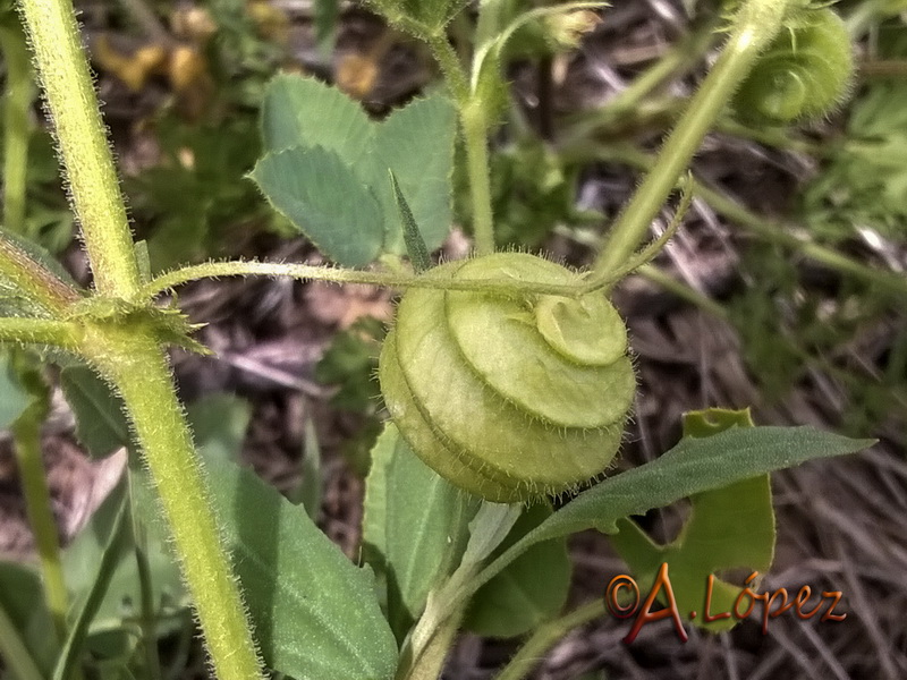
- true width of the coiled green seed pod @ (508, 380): 0.5 in
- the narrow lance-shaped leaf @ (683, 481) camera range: 3.1 in
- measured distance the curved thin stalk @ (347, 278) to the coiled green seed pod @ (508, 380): 0.4 in
